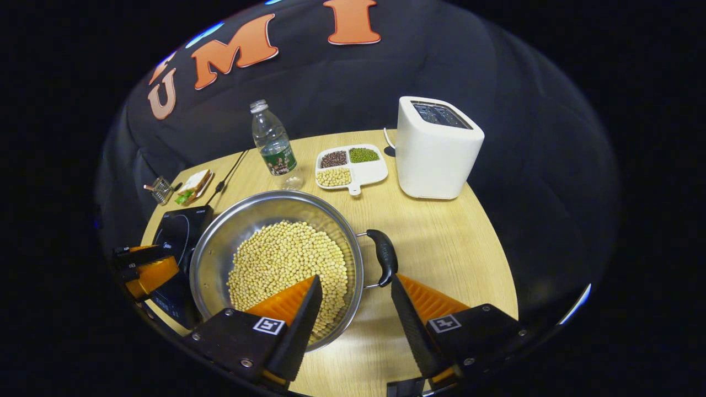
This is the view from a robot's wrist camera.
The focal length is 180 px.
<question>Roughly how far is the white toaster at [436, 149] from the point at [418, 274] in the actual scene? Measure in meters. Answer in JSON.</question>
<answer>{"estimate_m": 0.185}</answer>
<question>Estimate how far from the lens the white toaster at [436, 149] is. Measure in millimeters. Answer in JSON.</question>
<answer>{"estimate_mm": 208}</answer>
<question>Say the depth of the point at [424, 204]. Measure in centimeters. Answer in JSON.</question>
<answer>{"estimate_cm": 27.4}</answer>
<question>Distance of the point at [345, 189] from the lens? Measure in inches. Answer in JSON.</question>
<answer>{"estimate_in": 12.5}</answer>
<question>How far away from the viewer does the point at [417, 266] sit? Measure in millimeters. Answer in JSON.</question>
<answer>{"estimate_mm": 210}</answer>
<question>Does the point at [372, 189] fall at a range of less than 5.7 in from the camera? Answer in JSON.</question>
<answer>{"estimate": false}</answer>
